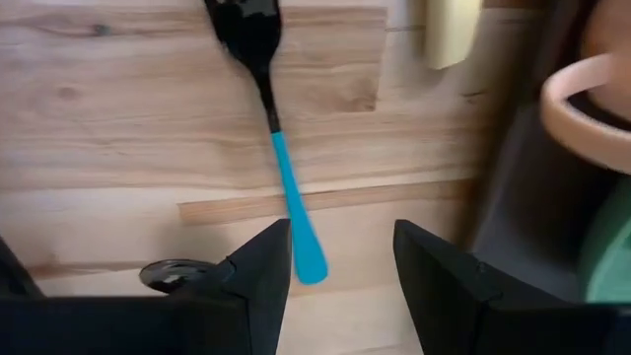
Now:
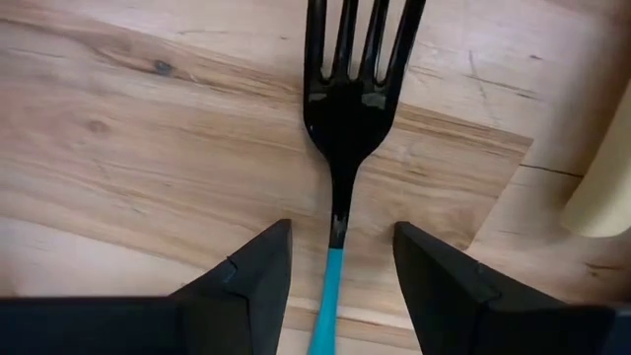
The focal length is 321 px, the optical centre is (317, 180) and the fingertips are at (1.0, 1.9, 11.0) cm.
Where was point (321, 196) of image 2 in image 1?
[251, 97]
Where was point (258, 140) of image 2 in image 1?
[191, 67]
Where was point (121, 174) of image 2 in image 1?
[100, 126]
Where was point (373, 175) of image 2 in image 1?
[284, 69]
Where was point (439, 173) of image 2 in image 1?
[332, 54]
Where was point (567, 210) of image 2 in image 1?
[425, 53]
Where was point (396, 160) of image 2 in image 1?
[297, 53]
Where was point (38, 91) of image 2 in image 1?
[12, 77]
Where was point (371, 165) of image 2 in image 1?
[280, 62]
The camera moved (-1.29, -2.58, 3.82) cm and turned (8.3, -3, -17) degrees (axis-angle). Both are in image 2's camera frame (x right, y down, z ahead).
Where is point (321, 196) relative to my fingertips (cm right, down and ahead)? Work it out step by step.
Same point in image 1: (251, 97)
Lens distortion: small
With the camera's turn undone = (251, 97) rotated by (-8.3, 3, 17) degrees = (289, 132)
Shift in y = 132 - 196 = -64 px
Pixels from centre = 132 - 180 = -48 px
Depth = (focal length × move down - pixels from centre × move ahead) / shift = (321 × (-2.58) - (-48) × 3.82) / (-64) = (-828.18 - (-183.36)) / (-64) = -644.82 / (-64) = 10.1 cm
Right of the camera = (x - centre x) × depth / focal length = (321 - 317) × 10.1 / 321 = 0.1 cm
Down from the camera = (y - centre y) × depth / focal length = (196 - 180) × 10.1 / 321 = 0.5 cm
From the fingertips = (right, down, depth) - fingertips = (0.1, 0.5, 10.1) - (1.0, 1.9, 11.0) = (-0.9, -1.4, -0.9) cm
If I closed now, would that point be between the fingertips? maybe
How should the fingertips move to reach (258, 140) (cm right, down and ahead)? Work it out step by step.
Same point in image 1: (191, 67)
Lens distortion: small
With the camera's turn undone = (191, 67) rotated by (-8.3, 3, 17) degrees = (244, 91)
Shift in y = 91 - 140 = -49 px
Pixels from centre = 91 - 180 = -89 px
Depth = (focal length × move down - pixels from centre × move ahead) / shift = (321 × (-2.58) - (-89) × 3.82) / (-49) = (-828.18 - (-339.98)) / (-49) = -488.2 / (-49) = 10.0 cm
Right of the camera = (x - centre x) × depth / focal length = (258 - 317) × 10.0 / 321 = -1.8 cm
Down from the camera = (y - centre y) × depth / focal length = (140 - 180) × 10.0 / 321 = -1.2 cm
From the fingertips = (right, down, depth) - fingertips = (-1.8, -1.2, 10.0) - (1.0, 1.9, 11.0) = (-2.8, -3.1, -1.0) cm
If I closed now, would that point be between the fingertips? no
